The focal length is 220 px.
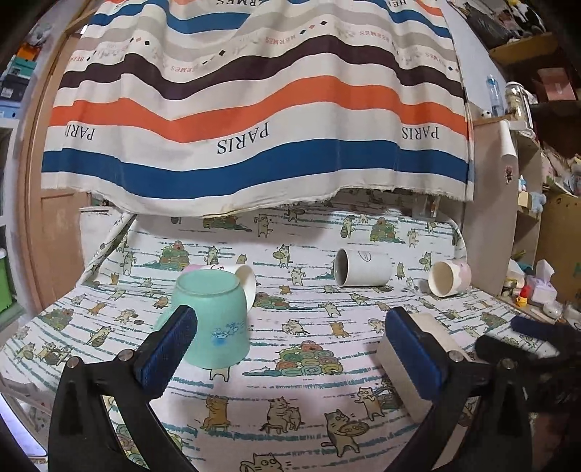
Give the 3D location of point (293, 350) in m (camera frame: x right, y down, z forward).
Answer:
(0.005, 0.132, 0.251)

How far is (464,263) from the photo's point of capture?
1.319 feet

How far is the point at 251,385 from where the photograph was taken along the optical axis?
18.7 cm

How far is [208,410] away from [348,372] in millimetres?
152

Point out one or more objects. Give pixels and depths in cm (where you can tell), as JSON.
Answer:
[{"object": "mint-green cup", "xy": [214, 323], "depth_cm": 19.5}, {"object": "small cream cup", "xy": [243, 280]}, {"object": "white cup", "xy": [363, 268], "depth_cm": 43.0}, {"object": "pink-and-white cup", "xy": [449, 278], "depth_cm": 39.6}, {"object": "wooden panel", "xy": [490, 225]}]

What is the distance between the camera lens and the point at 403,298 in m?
0.404

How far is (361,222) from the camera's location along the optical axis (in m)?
0.514

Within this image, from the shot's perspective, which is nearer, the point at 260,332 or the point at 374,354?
the point at 374,354

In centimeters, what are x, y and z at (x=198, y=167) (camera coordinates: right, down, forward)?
(-18.4, -15.2, 40.9)

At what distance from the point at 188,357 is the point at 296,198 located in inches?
11.87

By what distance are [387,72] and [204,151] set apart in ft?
1.538

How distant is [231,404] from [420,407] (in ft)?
0.560

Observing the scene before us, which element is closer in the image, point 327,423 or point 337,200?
point 327,423

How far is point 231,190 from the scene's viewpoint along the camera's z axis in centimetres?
40.3

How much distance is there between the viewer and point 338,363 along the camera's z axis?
227 mm

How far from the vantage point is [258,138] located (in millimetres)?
394

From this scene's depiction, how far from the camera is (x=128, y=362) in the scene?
58mm

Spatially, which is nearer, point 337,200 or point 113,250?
point 113,250
